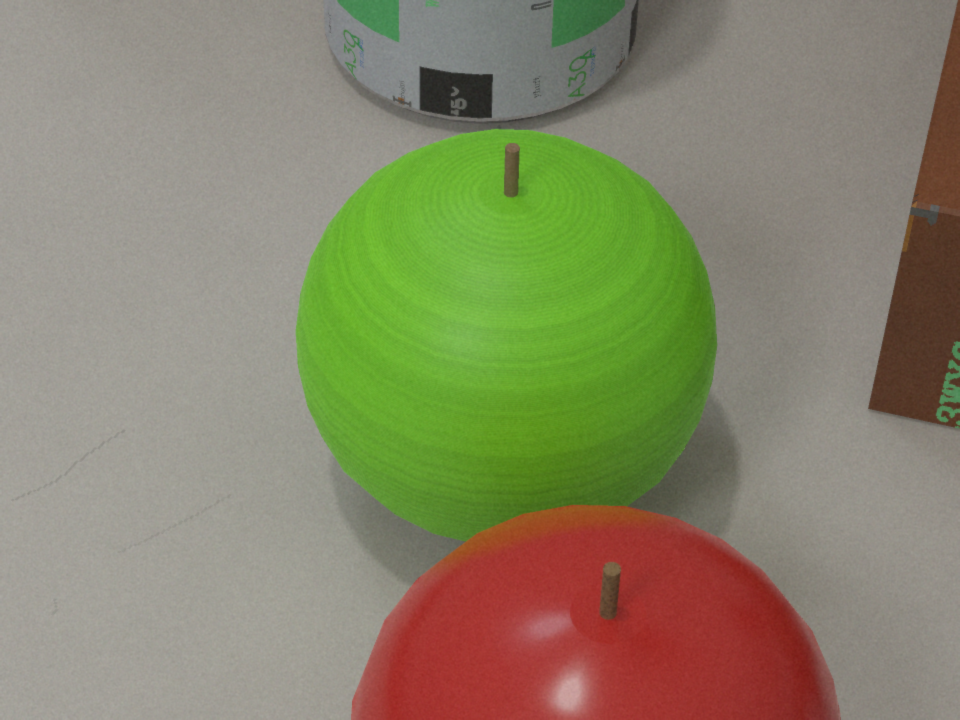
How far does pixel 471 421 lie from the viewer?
0.364m

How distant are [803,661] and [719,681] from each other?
0.019m

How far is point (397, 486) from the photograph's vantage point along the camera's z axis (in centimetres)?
37.9

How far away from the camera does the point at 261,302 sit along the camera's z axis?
454mm

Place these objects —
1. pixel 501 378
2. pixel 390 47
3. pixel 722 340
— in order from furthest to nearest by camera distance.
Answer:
pixel 390 47 > pixel 722 340 > pixel 501 378

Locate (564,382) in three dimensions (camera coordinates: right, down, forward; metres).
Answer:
(0.014, 0.004, 0.363)

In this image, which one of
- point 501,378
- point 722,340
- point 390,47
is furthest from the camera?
point 390,47

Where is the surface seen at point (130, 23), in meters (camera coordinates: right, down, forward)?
(-0.084, -0.080, 0.519)

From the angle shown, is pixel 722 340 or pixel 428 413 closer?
pixel 428 413

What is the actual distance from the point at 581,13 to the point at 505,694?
0.211 m

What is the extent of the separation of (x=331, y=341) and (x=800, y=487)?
4.05 inches

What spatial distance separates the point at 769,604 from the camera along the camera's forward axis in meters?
0.324

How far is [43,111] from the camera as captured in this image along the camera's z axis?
19.52 inches

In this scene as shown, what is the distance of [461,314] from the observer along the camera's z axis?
0.362m

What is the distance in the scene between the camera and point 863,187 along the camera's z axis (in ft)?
1.581

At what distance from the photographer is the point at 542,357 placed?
0.361 meters

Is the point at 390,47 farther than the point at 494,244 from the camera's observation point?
Yes

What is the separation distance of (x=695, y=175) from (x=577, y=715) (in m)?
0.206

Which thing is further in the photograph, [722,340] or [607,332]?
[722,340]

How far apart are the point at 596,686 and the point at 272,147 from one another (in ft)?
0.708

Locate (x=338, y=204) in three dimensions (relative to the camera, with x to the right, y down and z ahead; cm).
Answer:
(-3.1, -3.4, 47.6)

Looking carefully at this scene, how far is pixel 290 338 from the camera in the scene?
447mm

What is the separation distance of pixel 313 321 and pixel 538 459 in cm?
4.8
